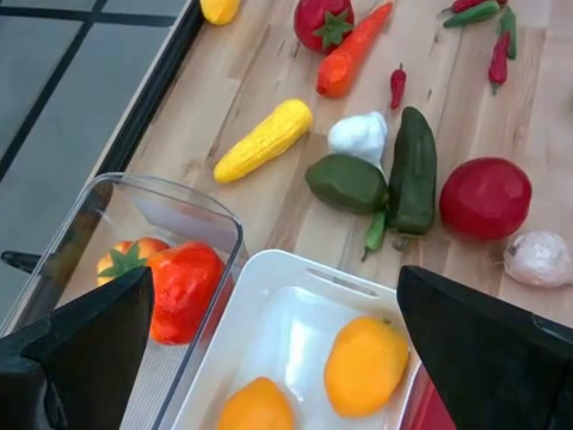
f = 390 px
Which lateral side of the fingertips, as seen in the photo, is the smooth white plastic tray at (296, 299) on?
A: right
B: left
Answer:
A
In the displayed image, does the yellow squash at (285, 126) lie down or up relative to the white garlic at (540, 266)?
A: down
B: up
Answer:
B
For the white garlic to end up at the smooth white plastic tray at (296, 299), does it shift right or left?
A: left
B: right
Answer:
A
